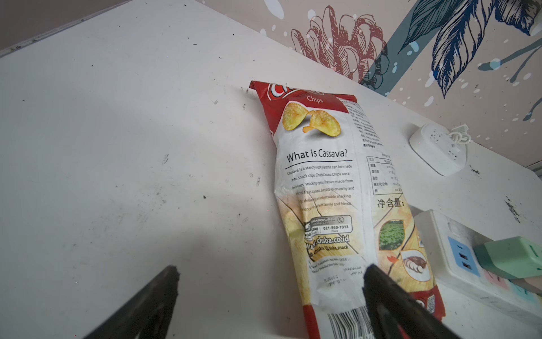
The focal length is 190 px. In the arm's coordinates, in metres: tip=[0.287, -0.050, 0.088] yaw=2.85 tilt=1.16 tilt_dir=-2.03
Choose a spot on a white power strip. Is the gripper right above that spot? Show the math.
White power strip: pixel (448, 239)
Where the gripper would land: (233, 294)
Gap right in the picture ≈ 0.258 m
Gap up in the picture ≈ 0.056 m
Picture right, in the arm's axes = (cos(yaw), sin(yaw)) = (cos(2.85), sin(2.85)) = (-0.958, 0.287)
Picture up, in the arm's axes = (-sin(yaw), cos(yaw)) = (-0.287, -0.958)
Move = gap right × picture right + gap up × picture up = 0.258 × (-0.958, 0.287) + 0.056 × (-0.287, -0.958) = (-0.263, 0.020) m
New position = tip + move = (0.287, -0.050) + (-0.263, 0.020) = (0.024, -0.030) m
Distance to move = √((-0.263)² + 0.020²) = 0.264 m
Lined up (within 0.02 m)? 0.264 ≥ 0.02, so no
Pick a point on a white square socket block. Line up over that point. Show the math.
White square socket block: pixel (435, 147)
Where the gripper would land: (233, 294)
Gap right in the picture ≈ 0.356 m
Gap up in the picture ≈ 0.225 m
Picture right, in the arm's axes = (cos(yaw), sin(yaw)) = (cos(2.85), sin(2.85)) = (-0.958, 0.287)
Picture up, in the arm's axes = (-sin(yaw), cos(yaw)) = (-0.287, -0.958)
Move = gap right × picture right + gap up × picture up = 0.356 × (-0.958, 0.287) + 0.225 × (-0.287, -0.958) = (-0.406, -0.113) m
New position = tip + move = (0.287, -0.050) + (-0.406, -0.113) = (-0.119, -0.163) m
Distance to move = √((-0.406)² + (-0.113)²) = 0.421 m
Already lined up (within 0.02 m)? 0.421 ≥ 0.02, so no
